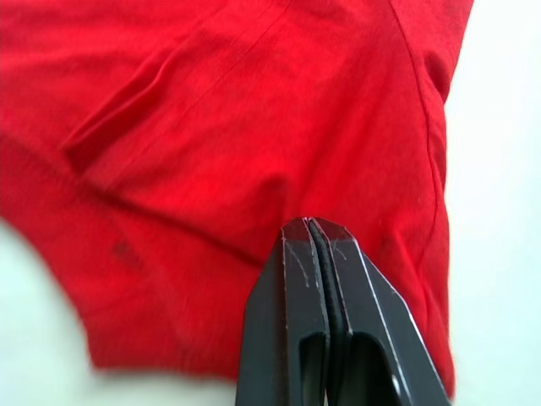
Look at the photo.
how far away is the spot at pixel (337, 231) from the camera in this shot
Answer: About 7.8 cm.
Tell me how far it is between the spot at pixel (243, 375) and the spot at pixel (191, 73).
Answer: About 10.4 cm.
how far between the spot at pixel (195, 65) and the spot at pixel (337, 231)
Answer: About 8.4 cm.
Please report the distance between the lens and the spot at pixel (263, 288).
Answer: About 6.5 cm.
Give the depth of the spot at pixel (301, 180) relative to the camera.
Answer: About 10.7 cm.
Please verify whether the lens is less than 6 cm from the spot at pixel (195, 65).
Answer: No.
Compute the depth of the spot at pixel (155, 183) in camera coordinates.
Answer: About 9.9 cm.
